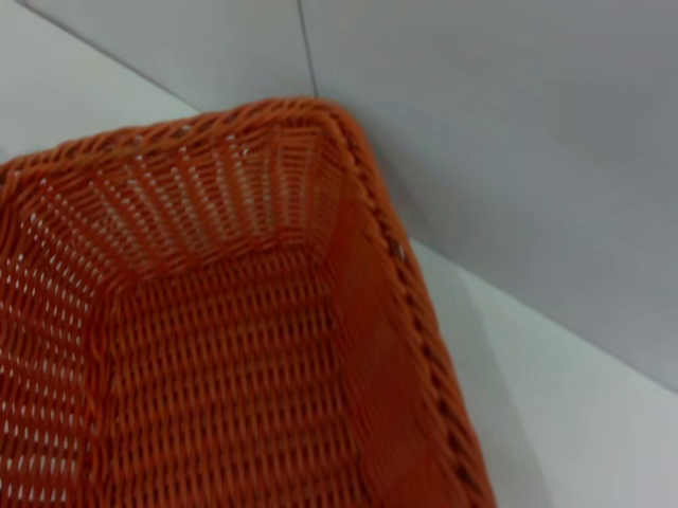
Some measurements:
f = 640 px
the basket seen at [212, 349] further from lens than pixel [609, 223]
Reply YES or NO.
YES

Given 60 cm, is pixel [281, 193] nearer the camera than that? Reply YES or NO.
YES

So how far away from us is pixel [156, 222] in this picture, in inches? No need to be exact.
About 15 in

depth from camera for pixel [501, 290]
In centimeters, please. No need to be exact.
About 37 cm

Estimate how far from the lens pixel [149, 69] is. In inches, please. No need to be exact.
About 20 in

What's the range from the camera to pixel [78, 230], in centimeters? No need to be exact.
About 37 cm

